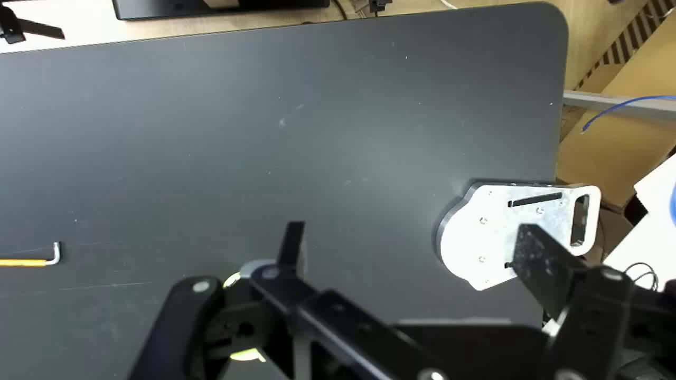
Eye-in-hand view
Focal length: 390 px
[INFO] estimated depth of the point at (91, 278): 54.9 cm
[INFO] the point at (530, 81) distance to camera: 57.9 cm
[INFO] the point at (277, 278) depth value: 11.3 cm
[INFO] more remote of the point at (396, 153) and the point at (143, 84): the point at (396, 153)
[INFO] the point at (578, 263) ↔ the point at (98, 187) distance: 55.5 cm
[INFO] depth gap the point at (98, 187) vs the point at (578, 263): 38.5 cm
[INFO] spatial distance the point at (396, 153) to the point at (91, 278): 47.2 cm
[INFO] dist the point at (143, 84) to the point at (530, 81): 53.8 cm
